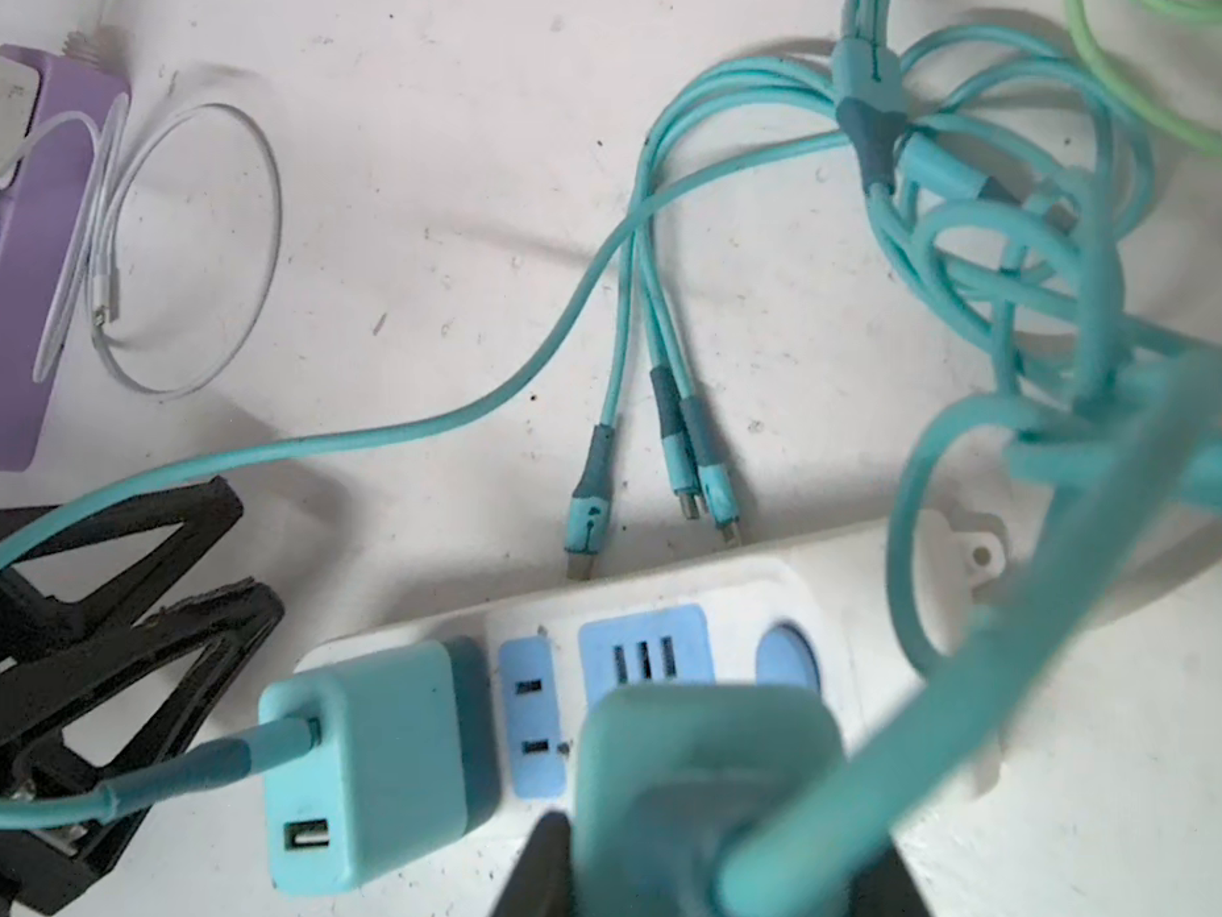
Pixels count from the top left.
Edge to edge, how wide is the teal charger plug at pixel column 386, row 793? Roughly is fine. Answer: Around 2 inches.
distance from camera to the teal charger plug at pixel column 386, row 793? Roughly is fine. Answer: Around 7 inches.
